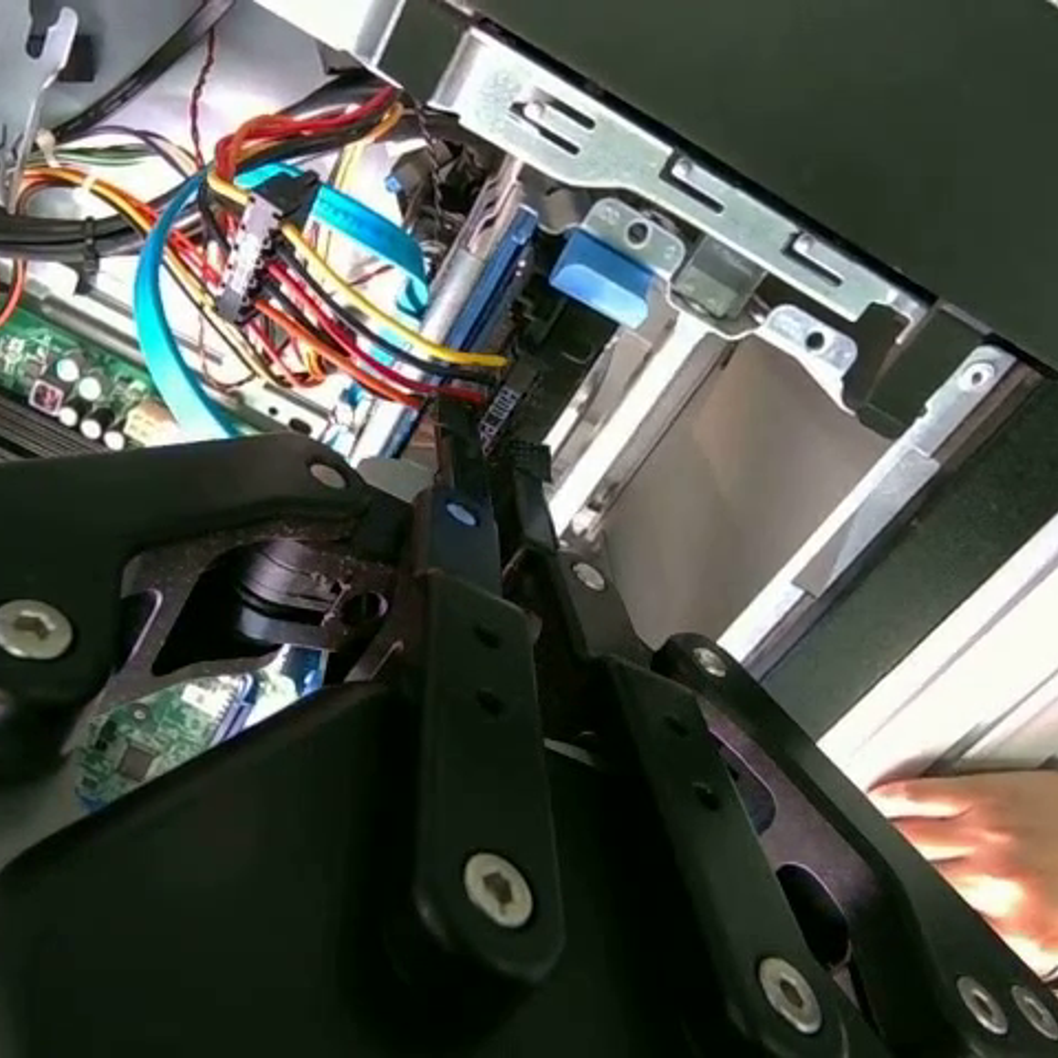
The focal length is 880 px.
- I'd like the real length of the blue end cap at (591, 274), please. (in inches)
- Roughly 0.7 inches at its longest.
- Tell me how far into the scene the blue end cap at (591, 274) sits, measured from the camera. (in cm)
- Around 14.4 centimeters.
